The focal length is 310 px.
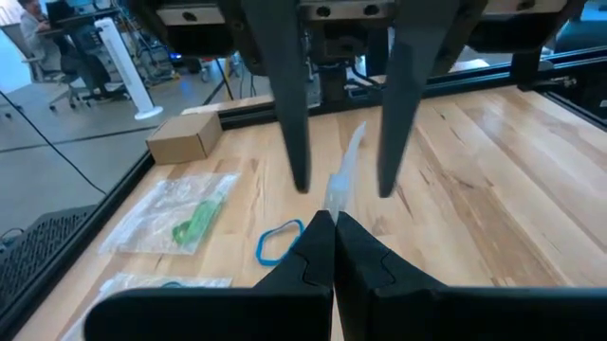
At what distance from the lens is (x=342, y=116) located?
609mm

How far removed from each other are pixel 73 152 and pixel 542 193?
3.375m

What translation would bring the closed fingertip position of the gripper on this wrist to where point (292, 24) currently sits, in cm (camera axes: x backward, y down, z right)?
(0.0, -7.3, -1.5)

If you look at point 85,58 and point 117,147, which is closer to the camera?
point 117,147

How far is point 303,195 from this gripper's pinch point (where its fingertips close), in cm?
31.5

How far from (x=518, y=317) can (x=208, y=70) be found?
4069 mm

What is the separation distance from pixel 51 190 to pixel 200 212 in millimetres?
2434

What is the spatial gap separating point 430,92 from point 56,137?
12.469 feet

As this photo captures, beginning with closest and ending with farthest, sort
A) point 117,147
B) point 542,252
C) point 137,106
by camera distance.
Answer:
1. point 542,252
2. point 117,147
3. point 137,106

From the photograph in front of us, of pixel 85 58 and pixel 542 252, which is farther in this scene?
pixel 85 58

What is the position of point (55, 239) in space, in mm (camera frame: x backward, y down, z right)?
(-702, 152, -579)

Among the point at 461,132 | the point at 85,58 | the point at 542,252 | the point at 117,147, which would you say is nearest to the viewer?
the point at 542,252

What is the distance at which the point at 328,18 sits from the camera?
134 millimetres

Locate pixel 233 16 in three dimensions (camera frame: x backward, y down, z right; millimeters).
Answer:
(-121, -62, -29)

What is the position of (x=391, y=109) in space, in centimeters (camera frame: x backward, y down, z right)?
(-10.4, -2.2, 2.9)

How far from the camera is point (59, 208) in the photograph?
196.1 cm

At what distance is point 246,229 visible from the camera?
38.7cm

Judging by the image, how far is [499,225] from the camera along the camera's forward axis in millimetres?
320

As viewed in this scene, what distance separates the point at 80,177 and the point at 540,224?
9.104 feet

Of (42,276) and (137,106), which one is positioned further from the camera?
(137,106)

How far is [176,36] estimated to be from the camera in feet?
0.495

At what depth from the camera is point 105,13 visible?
334.3 centimetres

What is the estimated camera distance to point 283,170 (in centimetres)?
48.7

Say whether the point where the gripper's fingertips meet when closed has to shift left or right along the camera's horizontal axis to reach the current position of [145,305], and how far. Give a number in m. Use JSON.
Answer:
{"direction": "left", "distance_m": 0.028}

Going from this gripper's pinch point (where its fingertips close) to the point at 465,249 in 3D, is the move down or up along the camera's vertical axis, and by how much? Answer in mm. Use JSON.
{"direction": "down", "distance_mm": 57}

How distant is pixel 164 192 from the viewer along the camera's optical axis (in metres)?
0.496

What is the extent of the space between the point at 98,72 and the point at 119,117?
0.762 metres
